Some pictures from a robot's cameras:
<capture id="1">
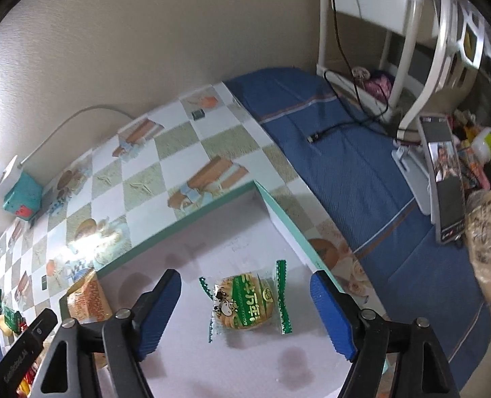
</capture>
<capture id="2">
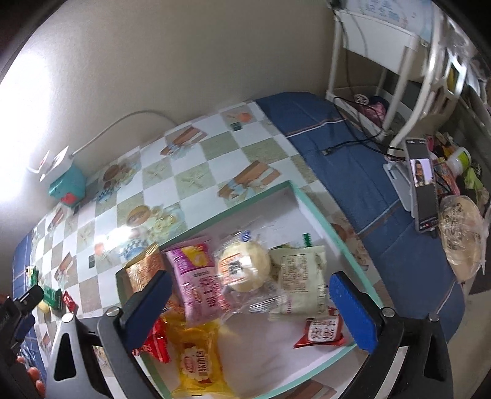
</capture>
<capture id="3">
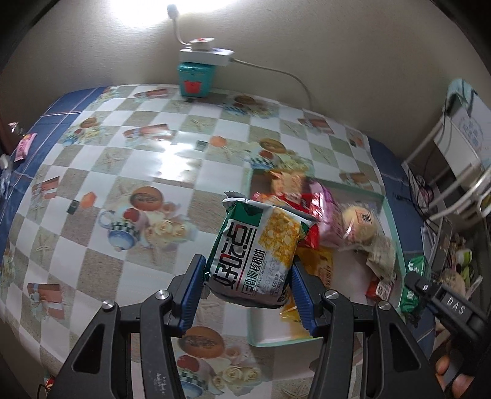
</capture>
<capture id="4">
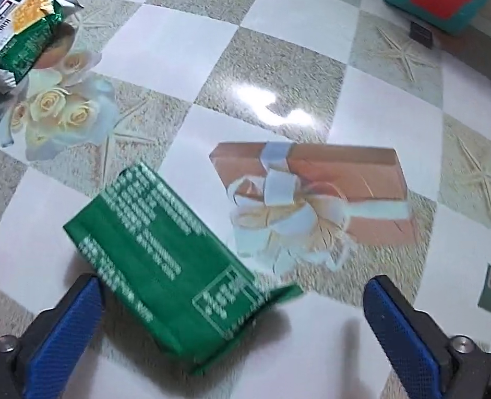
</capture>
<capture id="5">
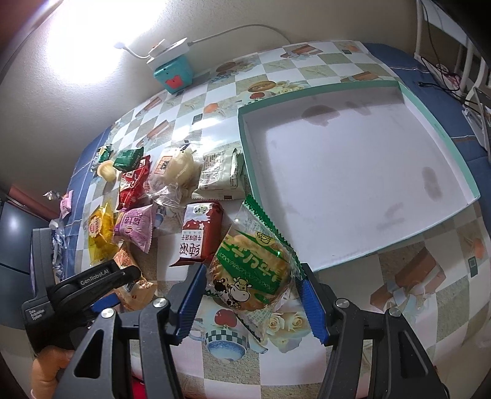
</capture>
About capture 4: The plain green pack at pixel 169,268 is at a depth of 10 cm.
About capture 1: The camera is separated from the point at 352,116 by 30 cm.
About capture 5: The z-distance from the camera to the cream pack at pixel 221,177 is 22 cm.
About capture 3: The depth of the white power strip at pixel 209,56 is 30 cm.
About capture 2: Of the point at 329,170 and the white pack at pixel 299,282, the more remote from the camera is the point at 329,170.
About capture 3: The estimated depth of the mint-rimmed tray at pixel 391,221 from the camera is 29 cm.
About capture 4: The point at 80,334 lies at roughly 9 cm from the camera.
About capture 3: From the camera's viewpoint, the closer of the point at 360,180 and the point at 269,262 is the point at 269,262.
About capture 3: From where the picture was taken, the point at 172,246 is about 22 cm away.
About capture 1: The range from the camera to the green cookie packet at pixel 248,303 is 16 cm.
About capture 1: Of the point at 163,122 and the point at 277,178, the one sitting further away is the point at 163,122.
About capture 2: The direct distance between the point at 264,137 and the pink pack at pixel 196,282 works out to 28 cm.
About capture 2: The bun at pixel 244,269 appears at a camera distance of 18 cm.
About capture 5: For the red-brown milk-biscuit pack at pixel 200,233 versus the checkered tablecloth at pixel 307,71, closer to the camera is the red-brown milk-biscuit pack.
